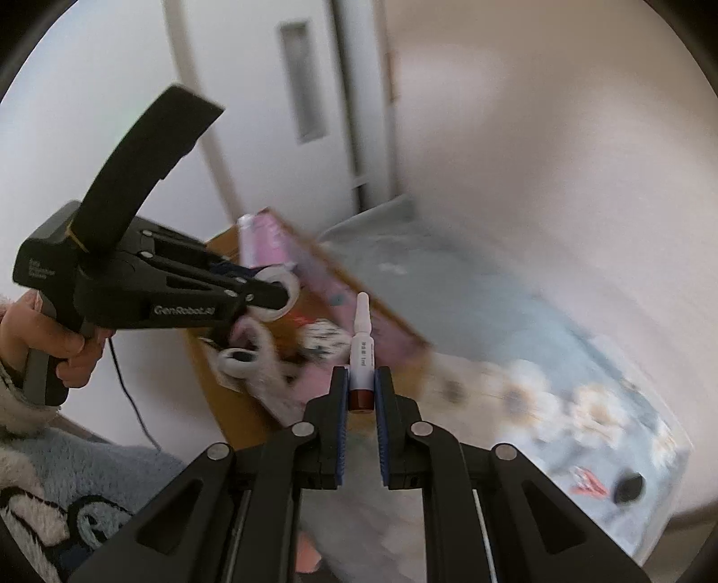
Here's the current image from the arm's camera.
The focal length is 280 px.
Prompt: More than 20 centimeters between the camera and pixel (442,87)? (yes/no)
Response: yes

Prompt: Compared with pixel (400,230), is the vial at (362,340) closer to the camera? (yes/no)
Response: yes

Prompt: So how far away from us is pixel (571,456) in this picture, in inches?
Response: Somewhere near 7.7 inches.

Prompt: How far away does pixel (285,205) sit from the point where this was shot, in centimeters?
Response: That's 41.1 centimeters.

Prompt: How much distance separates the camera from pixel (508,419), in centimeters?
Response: Looks like 24.2 centimeters.

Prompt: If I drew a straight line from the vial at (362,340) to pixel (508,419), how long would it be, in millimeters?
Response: I'd say 219 millimeters.

